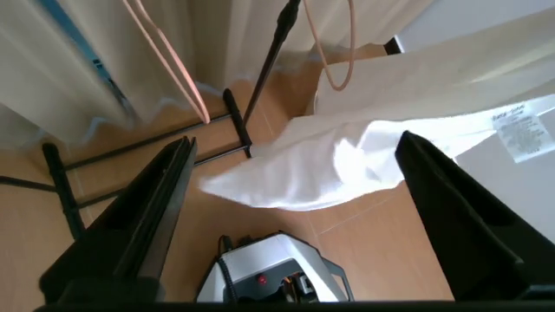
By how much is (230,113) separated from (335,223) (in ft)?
2.331

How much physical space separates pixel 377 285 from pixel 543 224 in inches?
28.40

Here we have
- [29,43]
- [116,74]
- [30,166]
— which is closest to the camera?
[29,43]

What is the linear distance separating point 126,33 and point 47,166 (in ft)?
2.380

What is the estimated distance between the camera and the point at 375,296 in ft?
4.209

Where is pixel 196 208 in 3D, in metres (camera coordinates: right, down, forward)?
(-0.336, 0.227, 1.205)

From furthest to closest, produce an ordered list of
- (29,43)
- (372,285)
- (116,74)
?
(372,285) > (116,74) > (29,43)

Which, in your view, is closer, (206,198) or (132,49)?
(132,49)

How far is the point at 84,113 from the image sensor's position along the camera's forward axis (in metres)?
1.071

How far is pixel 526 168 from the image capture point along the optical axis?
1146 millimetres

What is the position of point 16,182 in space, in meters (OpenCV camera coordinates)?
(-0.746, 0.079, 0.806)

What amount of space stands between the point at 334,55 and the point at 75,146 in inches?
50.66

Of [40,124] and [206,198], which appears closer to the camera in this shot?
[40,124]

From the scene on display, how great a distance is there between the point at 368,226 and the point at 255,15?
1.058 m

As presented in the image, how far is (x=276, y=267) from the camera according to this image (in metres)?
0.985

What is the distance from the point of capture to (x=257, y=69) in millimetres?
1282

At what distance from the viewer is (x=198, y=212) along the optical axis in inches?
47.38

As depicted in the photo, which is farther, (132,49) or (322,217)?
(322,217)

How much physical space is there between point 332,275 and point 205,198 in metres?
0.602

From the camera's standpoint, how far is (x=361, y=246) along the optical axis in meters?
1.336

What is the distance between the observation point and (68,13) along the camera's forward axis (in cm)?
55.9

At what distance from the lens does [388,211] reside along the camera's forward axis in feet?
4.640

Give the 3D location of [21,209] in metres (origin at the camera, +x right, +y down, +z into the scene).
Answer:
(-0.968, 0.208, 1.067)
